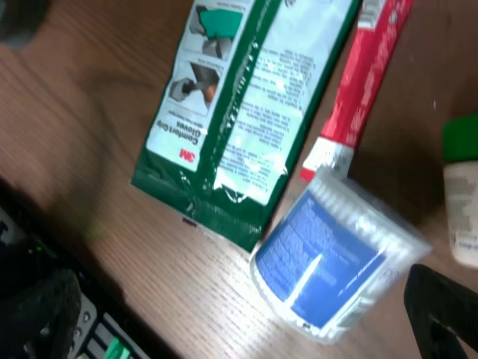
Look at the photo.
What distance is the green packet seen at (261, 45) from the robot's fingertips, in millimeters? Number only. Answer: 208
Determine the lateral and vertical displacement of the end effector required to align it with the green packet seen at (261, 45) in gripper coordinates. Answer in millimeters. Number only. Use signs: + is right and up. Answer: [18, 61]
